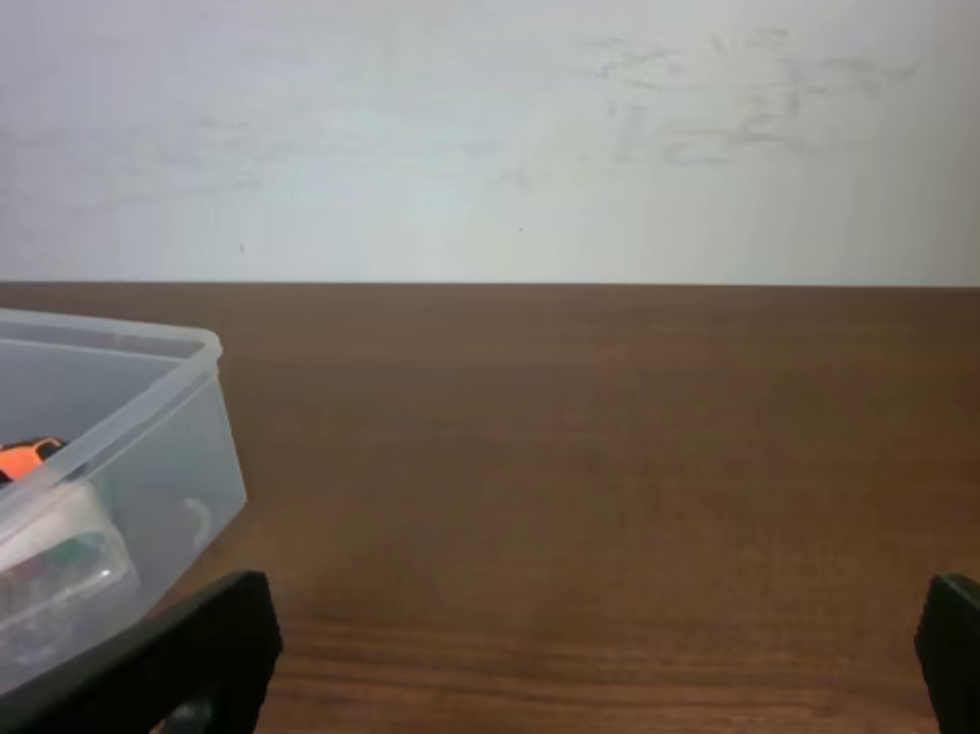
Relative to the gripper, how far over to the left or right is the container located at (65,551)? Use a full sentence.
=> The side offset from the fingertips to the container located at (65,551) works out to 20.3 cm left.
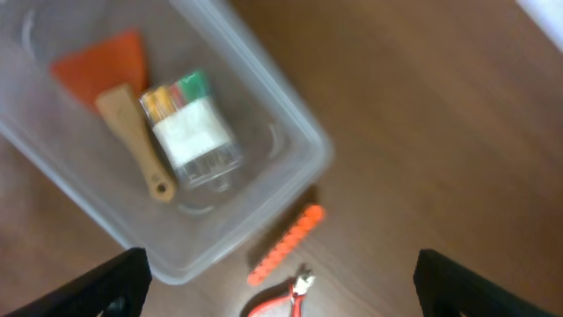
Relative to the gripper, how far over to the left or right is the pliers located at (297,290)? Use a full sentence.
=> The side offset from the fingertips to the pliers located at (297,290) works out to 2.2 cm right.
